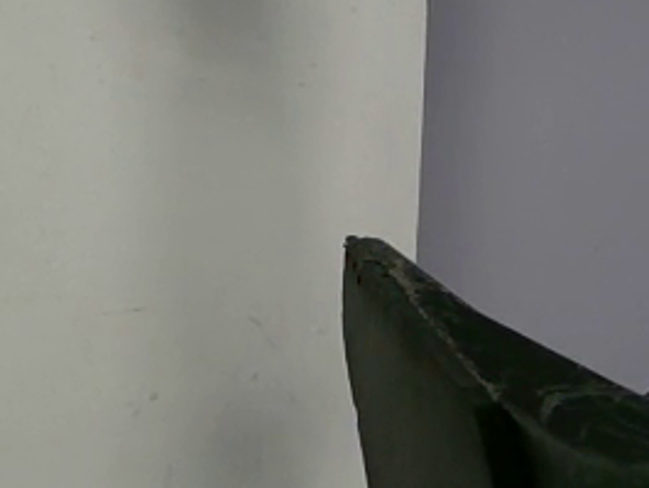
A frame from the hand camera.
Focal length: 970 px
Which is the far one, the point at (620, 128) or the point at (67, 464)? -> The point at (620, 128).
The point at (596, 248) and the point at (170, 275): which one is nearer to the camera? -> The point at (170, 275).
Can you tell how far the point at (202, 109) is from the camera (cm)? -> 56.1 cm.
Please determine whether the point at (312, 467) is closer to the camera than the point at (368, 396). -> No.
